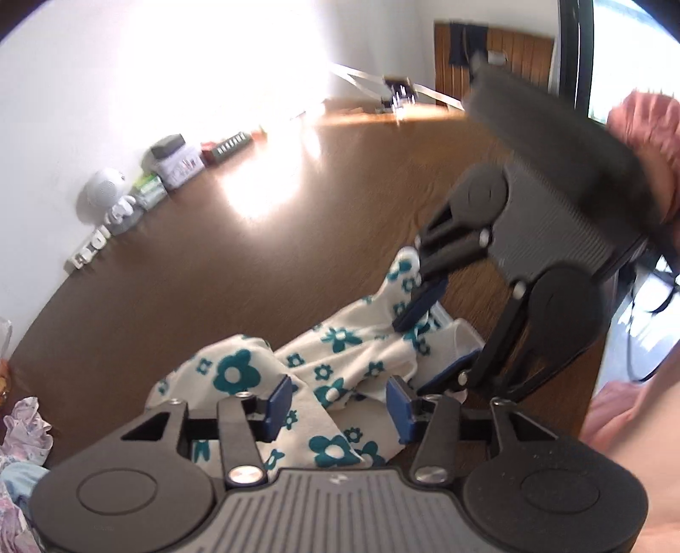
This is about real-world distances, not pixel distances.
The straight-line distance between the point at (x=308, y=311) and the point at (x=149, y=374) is 184 millimeters.
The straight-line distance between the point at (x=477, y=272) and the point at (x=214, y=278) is 282 millimeters.
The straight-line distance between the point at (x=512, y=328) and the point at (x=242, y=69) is 766 millimeters.
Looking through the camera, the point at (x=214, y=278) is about 346 millimeters away.
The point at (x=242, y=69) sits 559 millimeters from the camera.
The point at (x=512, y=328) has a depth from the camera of 130 millimeters.
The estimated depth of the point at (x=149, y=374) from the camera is 284 millimeters.
